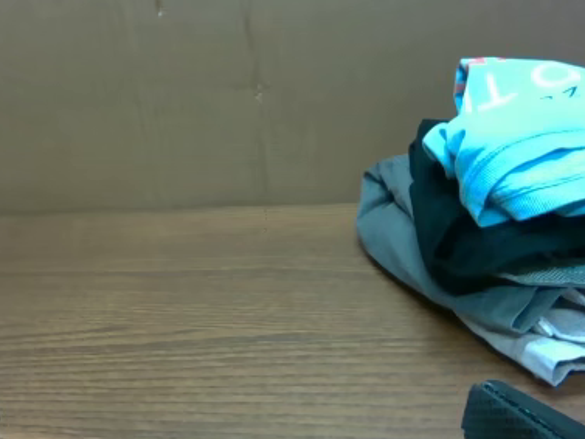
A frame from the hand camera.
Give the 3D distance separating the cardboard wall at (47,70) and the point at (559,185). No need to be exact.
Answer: That's roughly 0.57 metres.
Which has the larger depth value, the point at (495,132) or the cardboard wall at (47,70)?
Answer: the cardboard wall at (47,70)
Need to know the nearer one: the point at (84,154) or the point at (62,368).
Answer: The point at (62,368), it seems.
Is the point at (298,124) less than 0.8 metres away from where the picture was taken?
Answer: yep
